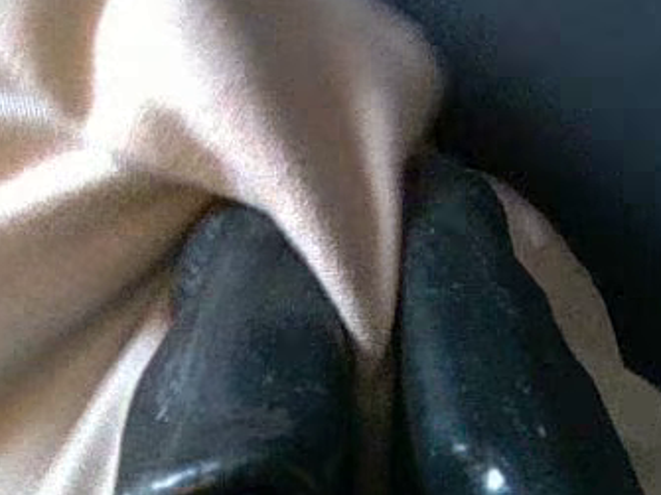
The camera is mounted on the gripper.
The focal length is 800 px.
(1) distance from camera to point (379, 202)? Report lengths in centimeters. A rough figure will do.
Solution: 7 cm
(2) I'm wondering how far point (379, 202) is from point (277, 217). Report lengths in centimeters. A rough figure will do.
Solution: 1 cm
(3) Is it more than 8.9 cm from the camera to point (620, 85)? Answer yes or no.
Solution: yes
(4) Please report the distance between the lens and point (277, 217). Report lengths in centimeters. A rough figure will do.
Solution: 7 cm
(5) distance camera point (421, 298)
Report lengths in centimeters. A rough figure will do.
Solution: 6 cm
